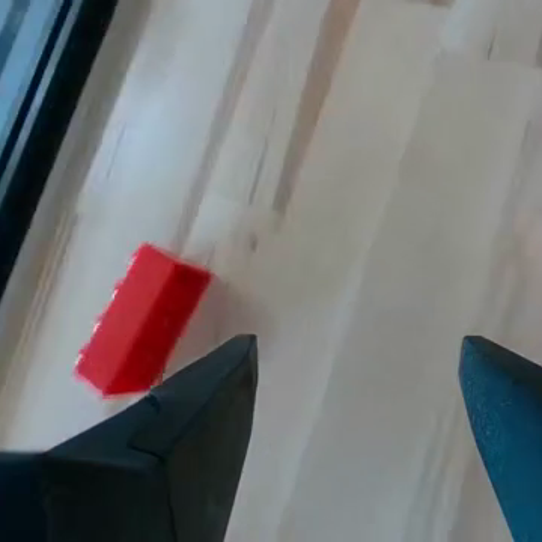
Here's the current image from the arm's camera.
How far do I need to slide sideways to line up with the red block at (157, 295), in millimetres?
Left by 78 mm.

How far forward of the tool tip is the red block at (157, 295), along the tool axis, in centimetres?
About 8.6 cm.

